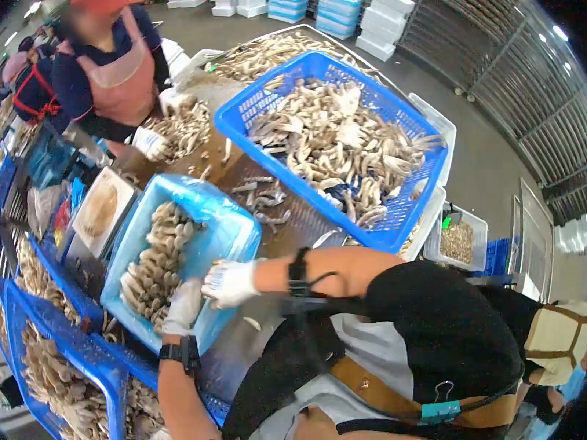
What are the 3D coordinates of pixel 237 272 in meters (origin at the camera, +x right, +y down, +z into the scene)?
(-0.096, 0.090, 0.370)

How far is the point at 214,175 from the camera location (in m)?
0.683

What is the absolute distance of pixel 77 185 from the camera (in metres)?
1.063

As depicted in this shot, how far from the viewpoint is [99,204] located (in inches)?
19.78

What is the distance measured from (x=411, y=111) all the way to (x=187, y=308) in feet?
2.804

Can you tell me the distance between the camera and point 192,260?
0.572m

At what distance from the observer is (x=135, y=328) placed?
0.407m

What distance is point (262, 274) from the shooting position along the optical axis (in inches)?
14.13

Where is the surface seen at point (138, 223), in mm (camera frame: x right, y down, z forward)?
(-399, 5, 484)

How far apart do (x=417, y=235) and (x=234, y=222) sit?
97.3cm

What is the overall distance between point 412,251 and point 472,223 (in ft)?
3.598

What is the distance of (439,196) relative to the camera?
1.037 meters

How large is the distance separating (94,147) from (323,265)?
198.9 cm

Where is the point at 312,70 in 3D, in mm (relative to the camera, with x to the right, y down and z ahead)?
(81, -575, 730)

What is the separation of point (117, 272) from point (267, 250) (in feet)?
1.425

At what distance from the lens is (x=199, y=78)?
32.21 inches

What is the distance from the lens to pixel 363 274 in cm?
30.9

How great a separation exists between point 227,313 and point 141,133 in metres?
0.622
